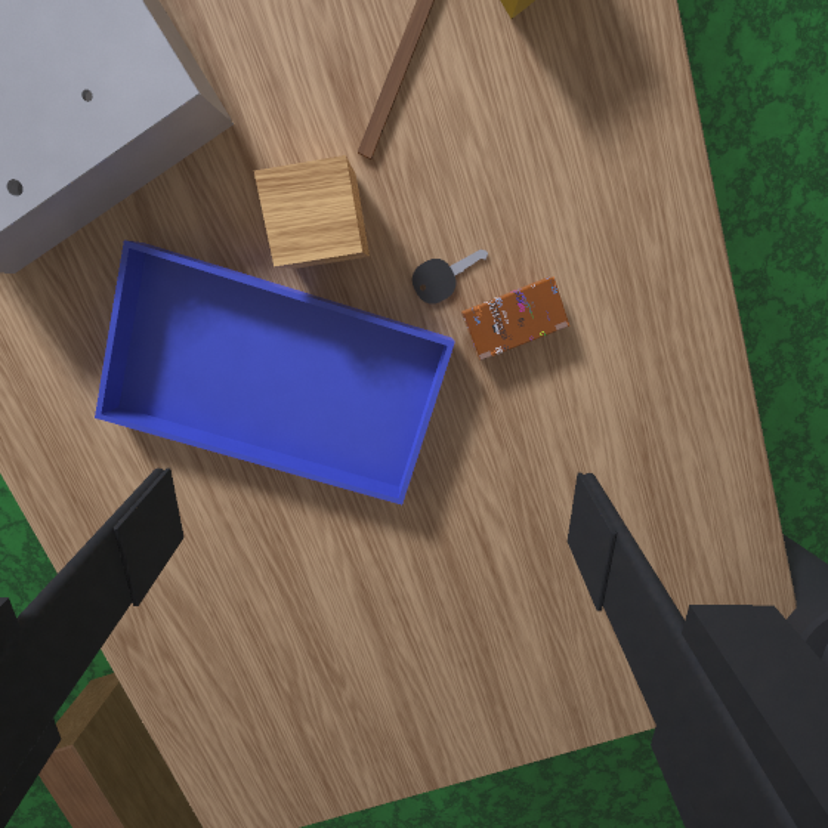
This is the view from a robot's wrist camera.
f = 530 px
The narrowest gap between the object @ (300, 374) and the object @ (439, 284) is 0.017 m.
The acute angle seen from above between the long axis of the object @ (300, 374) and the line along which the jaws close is 16°.
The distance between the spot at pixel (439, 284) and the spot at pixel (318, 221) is 0.092 m.
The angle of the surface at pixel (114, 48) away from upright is 90°.
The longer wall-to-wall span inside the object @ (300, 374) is 0.204 m.
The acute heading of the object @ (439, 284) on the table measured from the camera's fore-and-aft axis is 62°.
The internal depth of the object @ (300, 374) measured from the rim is 0.022 m.
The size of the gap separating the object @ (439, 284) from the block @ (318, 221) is 0.031 m.
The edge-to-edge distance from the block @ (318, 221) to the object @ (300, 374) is 0.013 m.
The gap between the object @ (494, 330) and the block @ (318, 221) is 0.071 m.
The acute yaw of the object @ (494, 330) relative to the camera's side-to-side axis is 22°.
